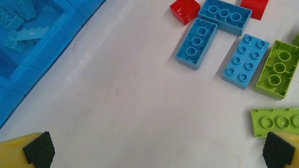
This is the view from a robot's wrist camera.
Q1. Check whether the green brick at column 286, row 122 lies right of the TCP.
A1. Yes.

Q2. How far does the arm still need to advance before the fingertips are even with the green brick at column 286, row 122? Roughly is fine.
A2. Approximately 11cm.

